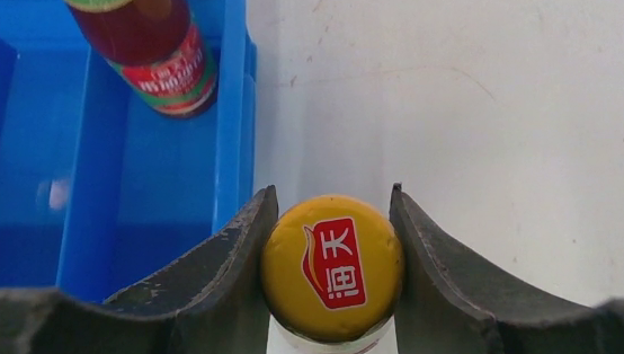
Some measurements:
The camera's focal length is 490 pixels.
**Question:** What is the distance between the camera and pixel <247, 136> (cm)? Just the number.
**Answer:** 25.5

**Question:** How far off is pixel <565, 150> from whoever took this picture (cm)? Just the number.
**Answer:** 31.5

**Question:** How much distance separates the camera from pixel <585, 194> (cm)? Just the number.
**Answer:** 30.8

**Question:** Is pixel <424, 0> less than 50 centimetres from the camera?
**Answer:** Yes.

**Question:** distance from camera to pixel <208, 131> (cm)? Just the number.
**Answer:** 32.3

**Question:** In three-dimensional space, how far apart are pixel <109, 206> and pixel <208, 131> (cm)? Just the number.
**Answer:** 7.6

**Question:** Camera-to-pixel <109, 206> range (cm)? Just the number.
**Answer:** 30.2

